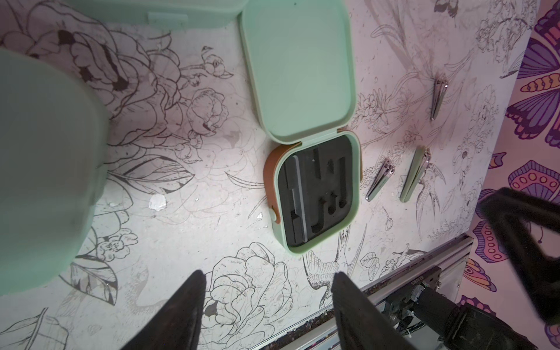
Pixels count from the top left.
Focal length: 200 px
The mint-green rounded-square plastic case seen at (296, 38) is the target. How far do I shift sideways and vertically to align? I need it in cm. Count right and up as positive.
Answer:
[2.2, 10.7]
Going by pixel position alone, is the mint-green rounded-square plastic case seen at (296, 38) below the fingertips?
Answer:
no
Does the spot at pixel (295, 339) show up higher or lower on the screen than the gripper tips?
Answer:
lower
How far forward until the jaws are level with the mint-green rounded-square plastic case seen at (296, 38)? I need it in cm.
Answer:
13.0
